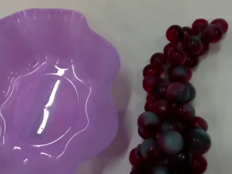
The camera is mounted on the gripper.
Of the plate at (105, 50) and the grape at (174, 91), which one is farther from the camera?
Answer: The plate
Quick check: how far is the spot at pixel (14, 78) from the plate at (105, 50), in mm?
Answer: 137 millimeters
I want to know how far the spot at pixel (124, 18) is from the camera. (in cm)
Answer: 29.1 centimeters
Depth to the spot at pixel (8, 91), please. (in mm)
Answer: 281 millimeters
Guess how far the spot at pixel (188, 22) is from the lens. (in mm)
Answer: 264 millimeters
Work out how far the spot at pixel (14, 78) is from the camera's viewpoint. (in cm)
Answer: 28.3 centimeters
